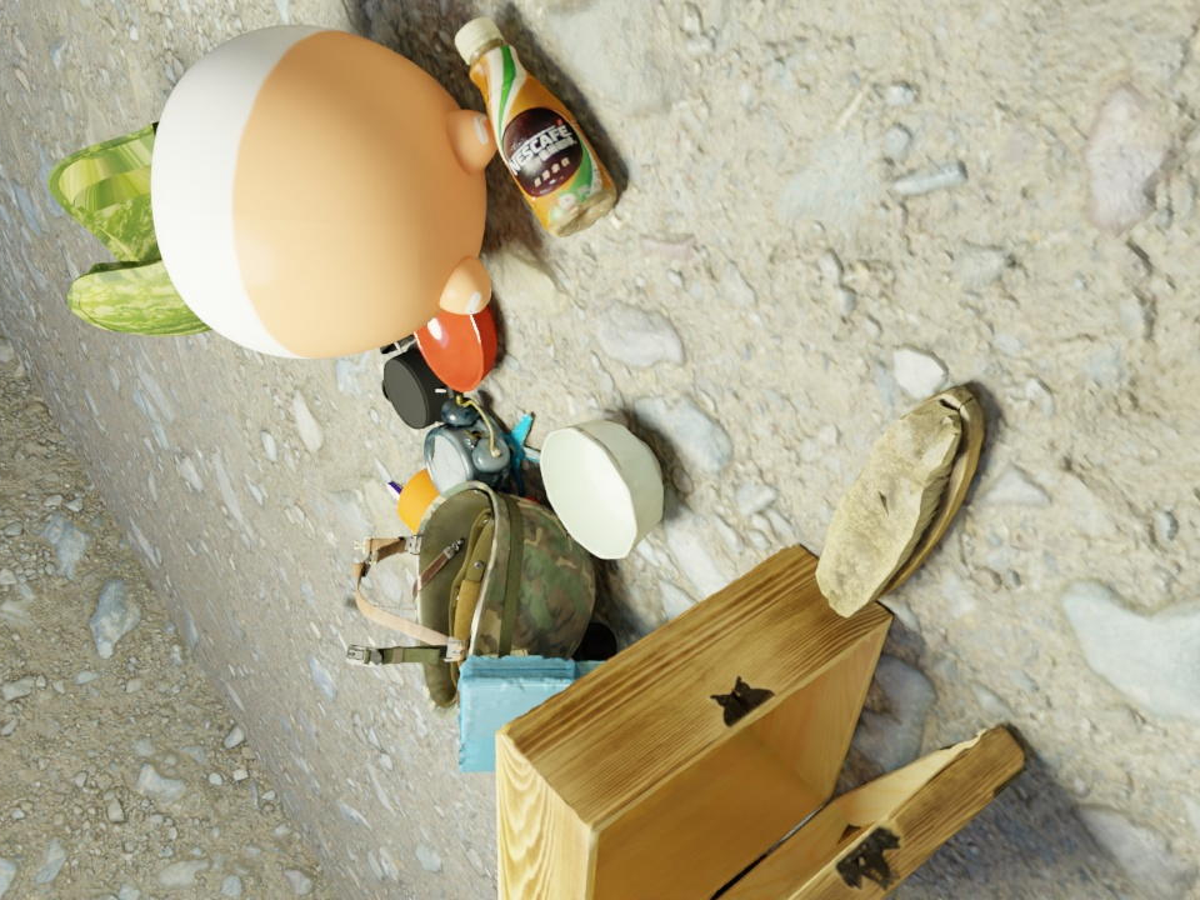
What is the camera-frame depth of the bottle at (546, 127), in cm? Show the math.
Edge pixels: (464, 24), (592, 225)
Actual size across the view ≈ 17.2 cm
Size in pixels = √((592 - 464)² + (225 - 24)²) = 238 px
Focal length ≈ 1150 px
Depth = focal length · actual size / size in pixels = 1150 · 17.2 / 238 = 83.1 cm
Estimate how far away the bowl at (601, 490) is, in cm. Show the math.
Edge pixels: (603, 420), (603, 559)
Actual size across the view ≈ 11.4 cm
Size in pixels = 559 - 420 = 139 px
Depth = focal length · actual size / size in pixels = 1150 · 11.4 / 139 = 94.3 cm
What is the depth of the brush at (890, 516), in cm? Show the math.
Edge pixels: (969, 390), (835, 612)
Actual size across the view ≈ 16.0 cm
Size in pixels = √((969 - 835)² + (612 - 390)²) = 259 px
Depth = focal length · actual size / size in pixels = 1150 · 16.0 / 259 = 71.0 cm
